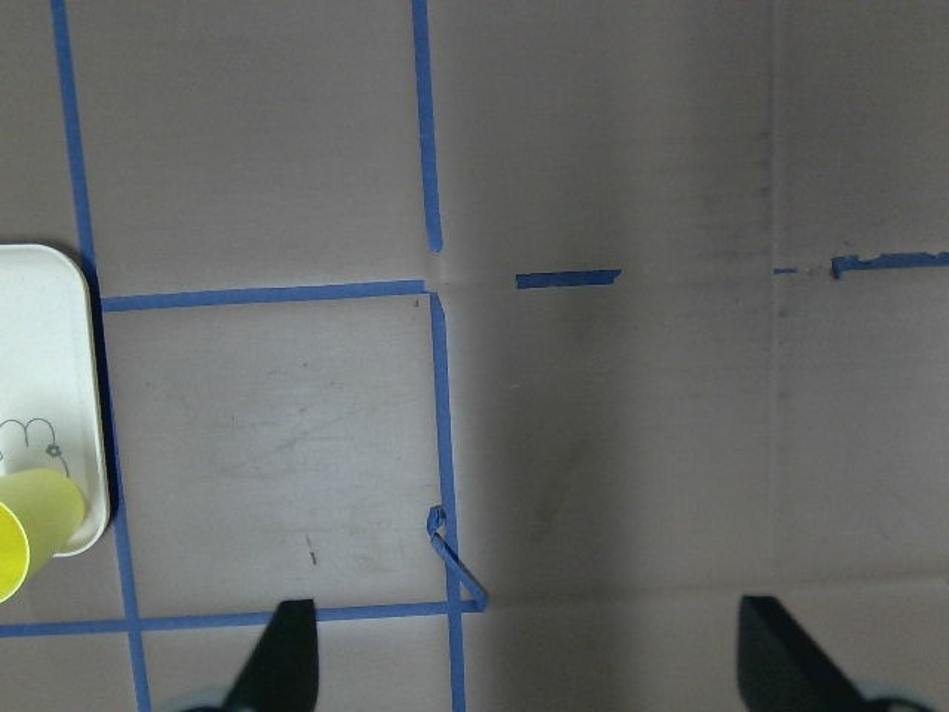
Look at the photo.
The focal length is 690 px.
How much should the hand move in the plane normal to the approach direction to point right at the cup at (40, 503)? 30 centimeters left, 7 centimeters down
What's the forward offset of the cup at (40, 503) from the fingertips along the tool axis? 28 centimeters
